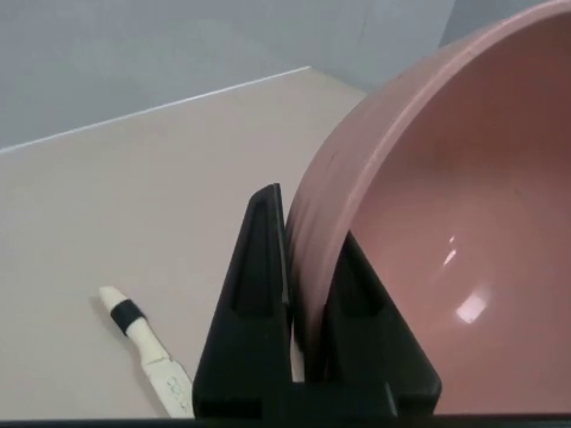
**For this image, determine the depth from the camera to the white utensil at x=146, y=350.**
About 32 centimeters.

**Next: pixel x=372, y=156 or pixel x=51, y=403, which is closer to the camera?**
Pixel x=372, y=156.

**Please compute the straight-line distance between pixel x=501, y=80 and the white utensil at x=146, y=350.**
About 32 centimeters.

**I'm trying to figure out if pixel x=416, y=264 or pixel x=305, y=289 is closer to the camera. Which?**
Pixel x=305, y=289.

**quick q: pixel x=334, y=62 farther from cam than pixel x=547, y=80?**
Yep.

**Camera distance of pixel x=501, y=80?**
About 13 centimeters.

